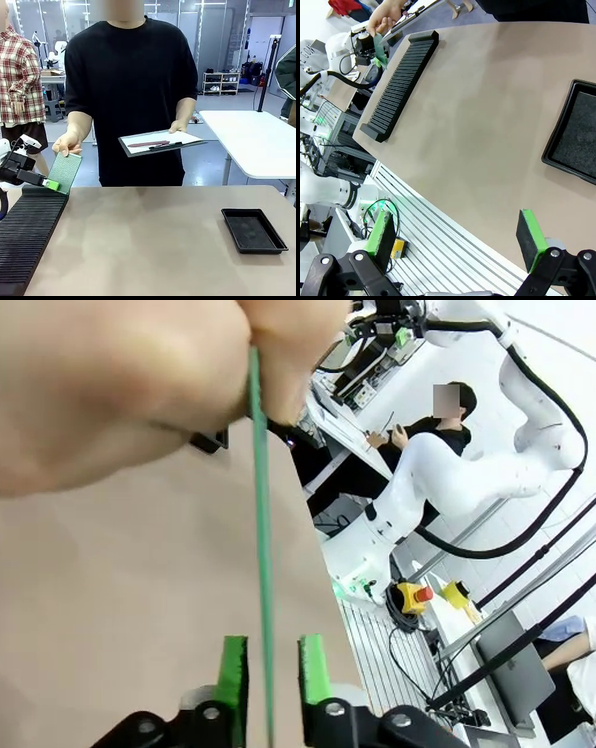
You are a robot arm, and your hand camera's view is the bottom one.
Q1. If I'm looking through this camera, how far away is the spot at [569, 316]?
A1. Looks like 9.6 feet.

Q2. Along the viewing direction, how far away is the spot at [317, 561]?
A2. That's 2.1 feet.

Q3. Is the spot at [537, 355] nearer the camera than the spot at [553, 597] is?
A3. no

